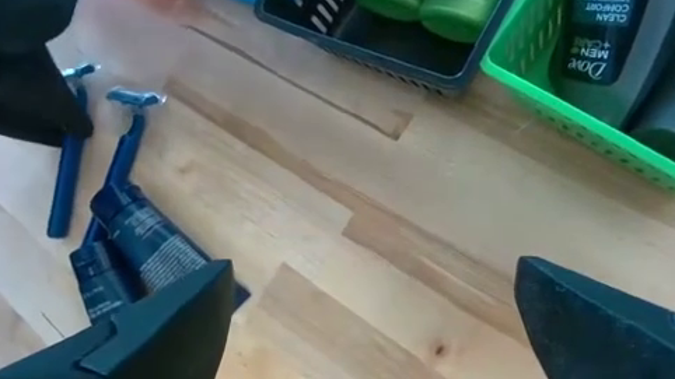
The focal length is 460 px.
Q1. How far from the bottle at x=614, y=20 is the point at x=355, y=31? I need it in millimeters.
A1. 133 millimeters

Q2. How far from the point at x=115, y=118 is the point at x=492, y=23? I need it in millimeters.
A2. 243 millimeters

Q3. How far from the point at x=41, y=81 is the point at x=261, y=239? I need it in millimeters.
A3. 157 millimeters

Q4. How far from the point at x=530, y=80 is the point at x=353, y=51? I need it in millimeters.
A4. 90 millimeters

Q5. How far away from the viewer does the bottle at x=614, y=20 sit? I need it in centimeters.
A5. 16.6 centimeters

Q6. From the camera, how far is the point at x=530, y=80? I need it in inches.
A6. 8.8 inches

